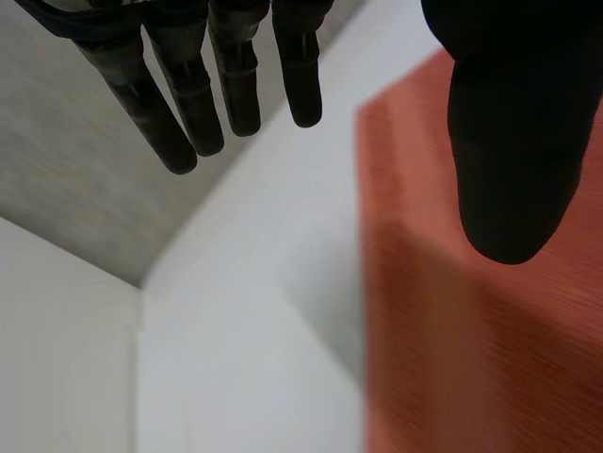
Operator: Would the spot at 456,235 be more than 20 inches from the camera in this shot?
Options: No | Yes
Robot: No
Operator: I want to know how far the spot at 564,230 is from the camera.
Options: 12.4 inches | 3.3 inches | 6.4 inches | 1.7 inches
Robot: 6.4 inches
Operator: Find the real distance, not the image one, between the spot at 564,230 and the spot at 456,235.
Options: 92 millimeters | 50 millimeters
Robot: 50 millimeters
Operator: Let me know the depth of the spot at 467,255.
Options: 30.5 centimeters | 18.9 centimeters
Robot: 18.9 centimeters
